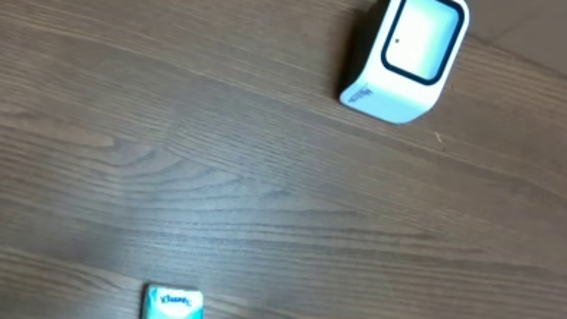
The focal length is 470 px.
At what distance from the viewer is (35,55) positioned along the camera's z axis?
41.8cm

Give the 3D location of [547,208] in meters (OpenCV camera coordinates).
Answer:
(0.326, 0.063, 0.630)

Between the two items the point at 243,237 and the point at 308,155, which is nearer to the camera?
the point at 243,237

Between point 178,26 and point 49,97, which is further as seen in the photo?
point 178,26

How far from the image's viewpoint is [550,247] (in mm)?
621

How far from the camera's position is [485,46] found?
0.63 meters

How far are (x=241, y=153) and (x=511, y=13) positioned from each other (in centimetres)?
34.8

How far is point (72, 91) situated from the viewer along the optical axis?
426 millimetres

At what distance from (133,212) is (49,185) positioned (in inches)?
3.16

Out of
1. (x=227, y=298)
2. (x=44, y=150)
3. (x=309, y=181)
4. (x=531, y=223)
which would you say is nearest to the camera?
(x=44, y=150)

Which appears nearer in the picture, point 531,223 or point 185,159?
point 185,159

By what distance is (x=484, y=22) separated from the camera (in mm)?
598

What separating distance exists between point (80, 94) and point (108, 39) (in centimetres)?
6.3

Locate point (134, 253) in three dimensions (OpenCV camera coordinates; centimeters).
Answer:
(-14.0, 8.8, 42.3)

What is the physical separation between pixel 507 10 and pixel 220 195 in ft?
1.26

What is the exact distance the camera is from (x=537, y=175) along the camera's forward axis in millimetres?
632

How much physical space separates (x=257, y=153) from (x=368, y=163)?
0.13 metres

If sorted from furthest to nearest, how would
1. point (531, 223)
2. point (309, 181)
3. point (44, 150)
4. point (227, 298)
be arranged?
point (531, 223)
point (309, 181)
point (227, 298)
point (44, 150)

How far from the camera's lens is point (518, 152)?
0.63 meters

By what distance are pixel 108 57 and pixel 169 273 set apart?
0.715 feet

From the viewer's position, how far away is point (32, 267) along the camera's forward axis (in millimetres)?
385

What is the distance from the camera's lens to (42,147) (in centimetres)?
40.6

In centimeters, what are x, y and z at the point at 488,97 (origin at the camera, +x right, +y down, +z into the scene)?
(24.8, -7.5, 62.1)
